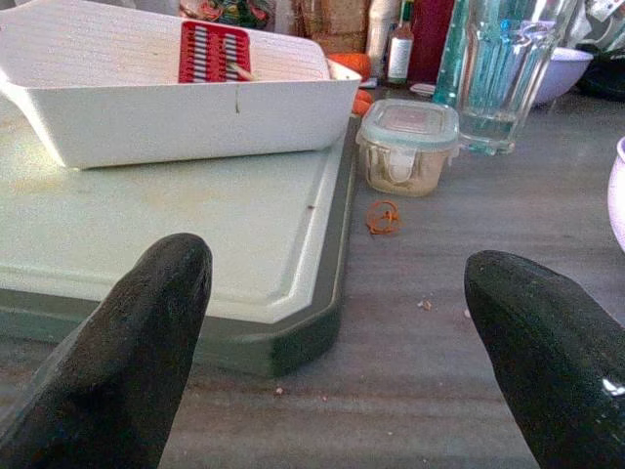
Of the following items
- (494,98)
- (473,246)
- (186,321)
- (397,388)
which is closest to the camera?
(186,321)

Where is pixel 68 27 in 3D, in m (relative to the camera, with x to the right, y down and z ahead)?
(-0.159, -0.133, 0.253)

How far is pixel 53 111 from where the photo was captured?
0.209 metres

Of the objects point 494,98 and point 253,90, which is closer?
point 253,90

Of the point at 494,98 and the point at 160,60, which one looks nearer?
the point at 160,60

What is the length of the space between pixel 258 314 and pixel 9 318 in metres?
0.094

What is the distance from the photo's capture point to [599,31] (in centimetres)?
55.5

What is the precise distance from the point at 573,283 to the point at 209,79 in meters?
0.246

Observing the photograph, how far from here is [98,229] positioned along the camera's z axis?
19.0 cm

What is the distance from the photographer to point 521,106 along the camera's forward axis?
0.329m

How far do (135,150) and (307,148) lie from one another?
0.360 feet

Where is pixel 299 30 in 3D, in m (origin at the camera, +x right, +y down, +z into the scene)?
(-0.024, -0.292, 0.564)

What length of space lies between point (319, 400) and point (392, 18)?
531mm

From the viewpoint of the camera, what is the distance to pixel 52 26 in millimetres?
249

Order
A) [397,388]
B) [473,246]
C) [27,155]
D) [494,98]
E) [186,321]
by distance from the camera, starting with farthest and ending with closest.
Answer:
[494,98]
[27,155]
[473,246]
[397,388]
[186,321]

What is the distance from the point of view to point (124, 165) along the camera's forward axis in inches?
9.85

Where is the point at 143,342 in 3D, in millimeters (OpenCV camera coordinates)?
(-27, 17, 62)

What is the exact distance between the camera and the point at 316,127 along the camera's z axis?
266 millimetres

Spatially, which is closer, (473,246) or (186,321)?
(186,321)

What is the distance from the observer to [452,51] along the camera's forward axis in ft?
1.202

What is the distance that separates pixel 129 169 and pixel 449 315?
20.5 centimetres

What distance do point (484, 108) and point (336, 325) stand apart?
10.41 inches

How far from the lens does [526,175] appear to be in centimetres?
31.2
